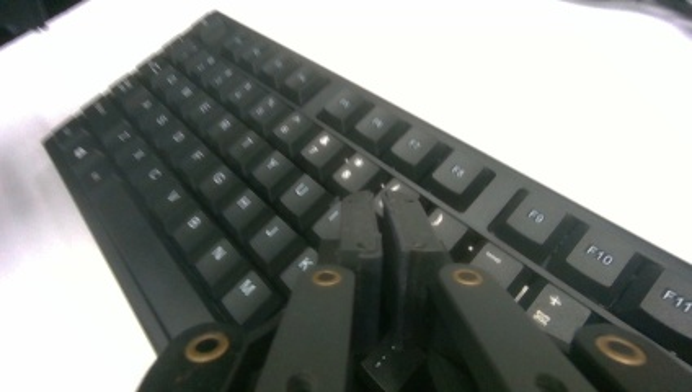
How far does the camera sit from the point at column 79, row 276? The point at column 79, row 276 sits about 16.1 cm away.
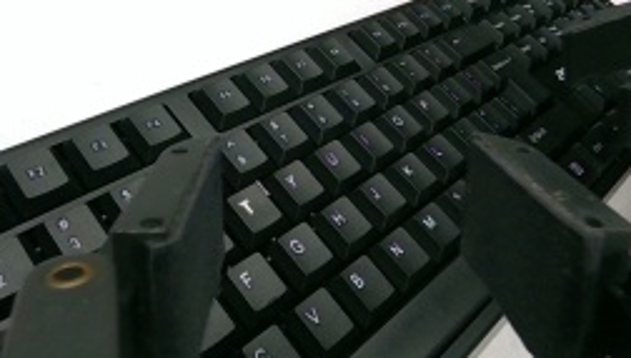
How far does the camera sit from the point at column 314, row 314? The point at column 314, row 314 sits about 15.6 cm away.
